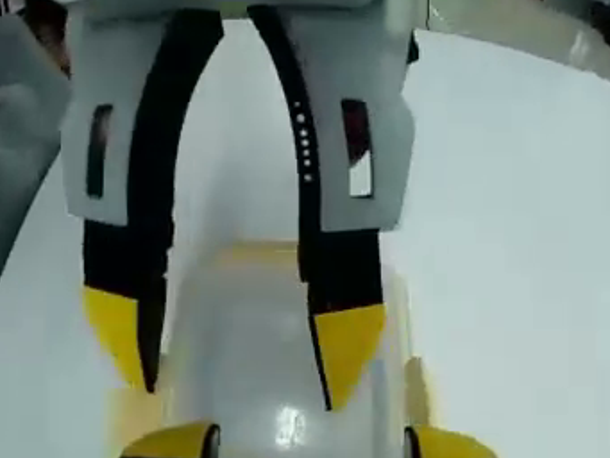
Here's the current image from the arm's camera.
> Determine the additional camera distance of pixel <559, 49> over pixel <222, 365>.
2.206 m.
> How much further away from here is pixel <439, 59> than pixel <253, 201>?
Depth difference is 0.162 m.
> Relative to the camera, is pixel <559, 129> farther off than pixel <412, 185>?
yep
> Depth reading at pixel <113, 145>?
Roughly 0.090 m.
> So how far is pixel <439, 59> from pixel <253, 201>?
They're about 0.348 m apart.
> In the actual world, pixel <559, 129> is how far from pixel <113, 145>?
It's about 0.487 m.
